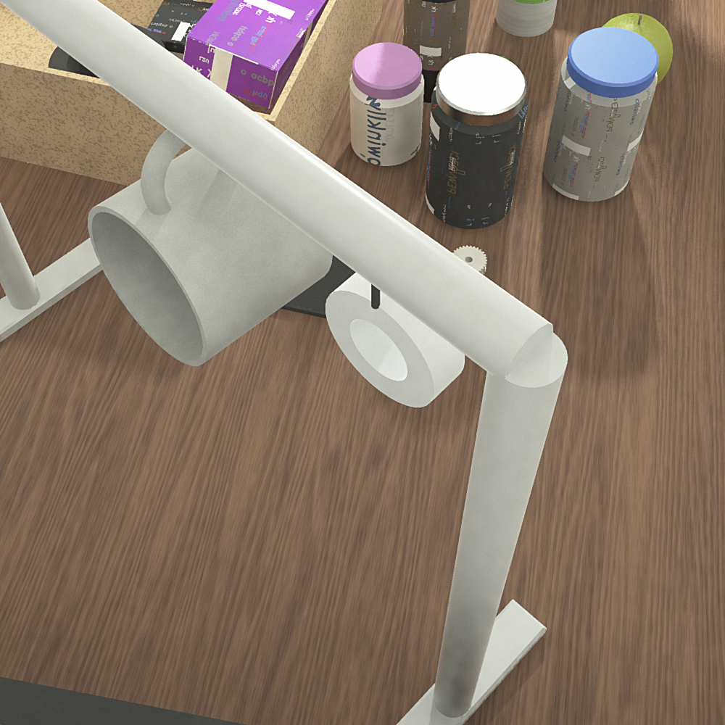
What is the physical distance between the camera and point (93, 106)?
0.869 m

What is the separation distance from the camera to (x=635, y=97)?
82.9 centimetres

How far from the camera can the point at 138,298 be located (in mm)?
511

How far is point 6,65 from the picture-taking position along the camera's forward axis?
0.860 metres

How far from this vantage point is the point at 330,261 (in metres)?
0.492

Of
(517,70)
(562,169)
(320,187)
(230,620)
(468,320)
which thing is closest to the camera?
(468,320)

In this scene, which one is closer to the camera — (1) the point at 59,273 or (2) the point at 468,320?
(2) the point at 468,320

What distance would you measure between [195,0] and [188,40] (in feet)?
0.689

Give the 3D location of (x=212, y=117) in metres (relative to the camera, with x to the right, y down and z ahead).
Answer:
(-0.057, -0.092, 0.388)

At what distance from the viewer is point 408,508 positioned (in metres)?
0.762

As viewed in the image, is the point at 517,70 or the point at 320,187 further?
the point at 517,70

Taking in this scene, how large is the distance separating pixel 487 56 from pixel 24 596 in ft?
1.783

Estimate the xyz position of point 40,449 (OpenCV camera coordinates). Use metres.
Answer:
(-0.248, 0.067, 0.792)

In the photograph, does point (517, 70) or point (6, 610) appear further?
point (517, 70)

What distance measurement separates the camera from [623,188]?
3.035 feet

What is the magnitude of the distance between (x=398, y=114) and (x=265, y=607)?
436 millimetres

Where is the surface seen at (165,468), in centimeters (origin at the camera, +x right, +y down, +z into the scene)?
(-14.9, 8.1, 78.2)

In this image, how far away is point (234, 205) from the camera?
1.481 ft

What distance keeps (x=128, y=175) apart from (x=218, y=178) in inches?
19.91

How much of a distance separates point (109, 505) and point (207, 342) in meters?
0.351

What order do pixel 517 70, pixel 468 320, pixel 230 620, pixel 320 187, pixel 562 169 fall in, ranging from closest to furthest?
pixel 468 320 → pixel 320 187 → pixel 230 620 → pixel 517 70 → pixel 562 169

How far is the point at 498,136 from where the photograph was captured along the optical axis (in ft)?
2.673

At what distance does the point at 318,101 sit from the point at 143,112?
0.527 feet
